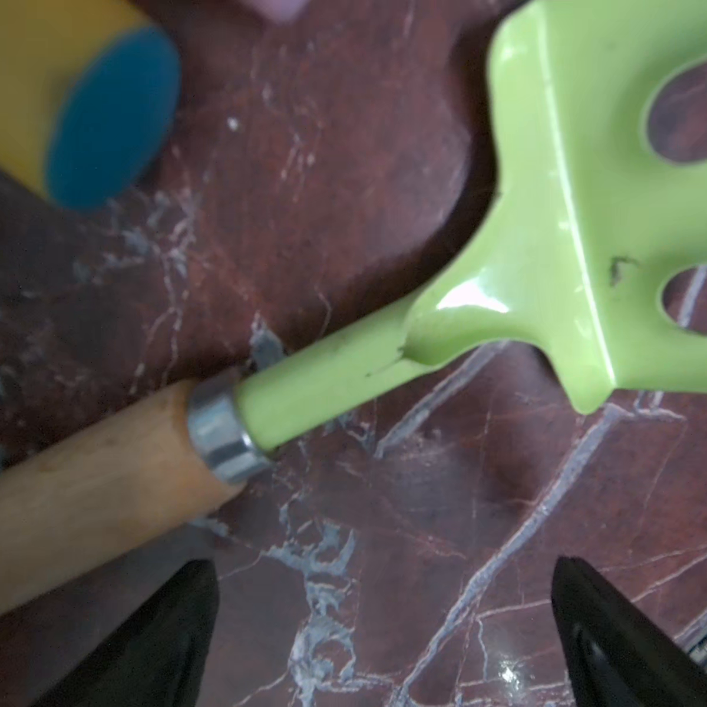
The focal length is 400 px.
Straight-line range from the fingertips to the wooden handle seen at (33, 508): 72 millimeters.
